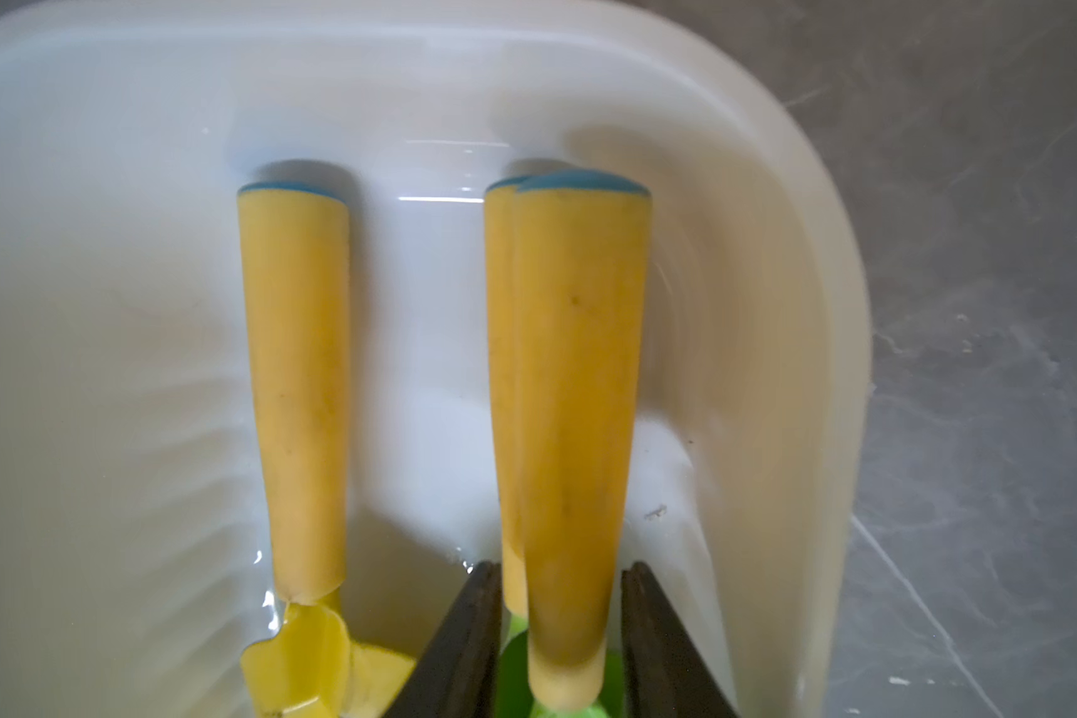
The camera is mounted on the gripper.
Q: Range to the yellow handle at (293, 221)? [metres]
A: 0.105 m.
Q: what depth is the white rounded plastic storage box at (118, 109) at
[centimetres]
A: 7.5 cm.
